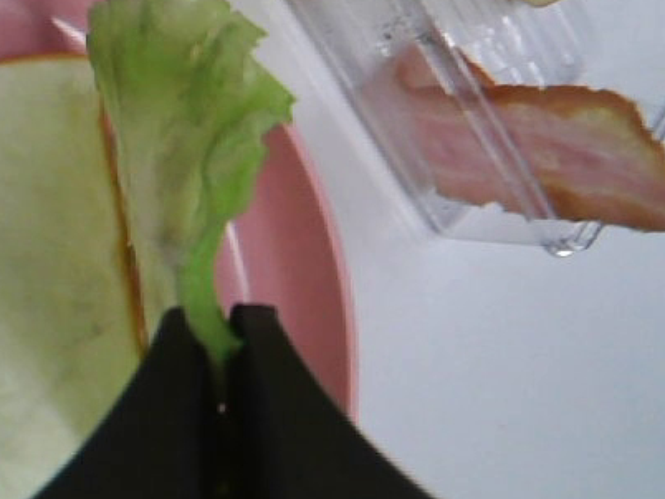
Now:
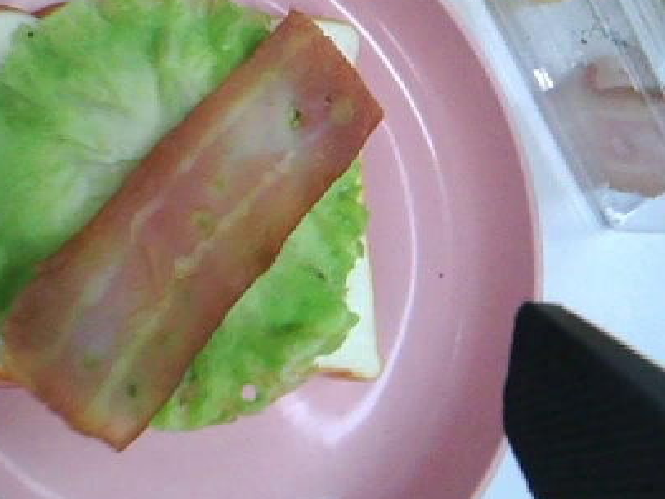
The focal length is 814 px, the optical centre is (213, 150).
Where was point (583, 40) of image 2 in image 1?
[386, 34]
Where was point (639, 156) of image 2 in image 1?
[461, 162]
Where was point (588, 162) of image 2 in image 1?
[410, 166]
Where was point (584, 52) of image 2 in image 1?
[390, 47]
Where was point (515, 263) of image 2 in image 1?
[323, 322]
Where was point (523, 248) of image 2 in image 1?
[330, 304]
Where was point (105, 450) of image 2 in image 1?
out of view
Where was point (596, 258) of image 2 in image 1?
[428, 270]
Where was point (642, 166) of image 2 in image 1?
[465, 172]
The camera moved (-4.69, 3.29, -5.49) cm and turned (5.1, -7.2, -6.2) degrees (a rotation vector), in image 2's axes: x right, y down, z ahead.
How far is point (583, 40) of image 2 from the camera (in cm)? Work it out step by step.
Same point in image 1: (386, 34)
Lens distortion: small
Corrected for the turn = (386, 34) rotated by (-5.1, 7.2, 6.2) degrees = (503, 130)
Shift in y = 130 − 40 = 90 px
Pixels from centre = 130 − 150 = -20 px
Depth = (focal length × move down − pixels from centre × move ahead) ÷ shift = (814 × 3.29 − (-20) × (-5.49)) ÷ 90 = (2678.06 − 109.8) ÷ 90 = 2568.26 ÷ 90 = 28.5 cm
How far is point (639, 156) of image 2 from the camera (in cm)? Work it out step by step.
Same point in image 1: (461, 162)
Lens distortion: small
Corrected for the turn = (461, 162) rotated by (-5.1, 7.2, 6.2) degrees = (573, 271)
Shift in y = 271 − 156 = 115 px
Pixels from centre = 271 − 150 = 121 px
Depth = (focal length × move down − pixels from centre × move ahead) ÷ shift = (814 × 3.29 − 121 × (-5.49)) ÷ 115 = (2678.06 − (-664.29)) ÷ 115 = 3342.35 ÷ 115 = 29.1 cm
